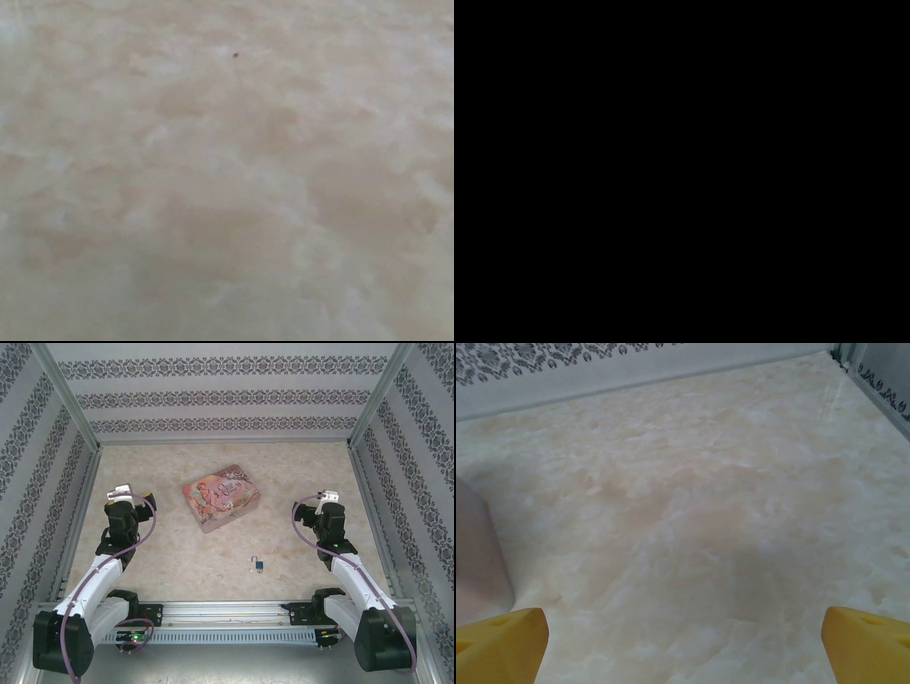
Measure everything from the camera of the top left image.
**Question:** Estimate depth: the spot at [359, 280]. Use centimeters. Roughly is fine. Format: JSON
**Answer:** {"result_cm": 31}

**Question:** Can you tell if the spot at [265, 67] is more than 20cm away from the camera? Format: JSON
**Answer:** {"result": true}

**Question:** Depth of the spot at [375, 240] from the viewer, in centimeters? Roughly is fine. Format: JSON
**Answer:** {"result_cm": 32}

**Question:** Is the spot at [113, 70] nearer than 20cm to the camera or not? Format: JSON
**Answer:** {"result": false}

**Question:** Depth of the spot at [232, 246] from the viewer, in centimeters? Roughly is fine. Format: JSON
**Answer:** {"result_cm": 32}

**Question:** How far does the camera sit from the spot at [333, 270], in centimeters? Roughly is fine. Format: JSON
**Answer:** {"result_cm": 31}

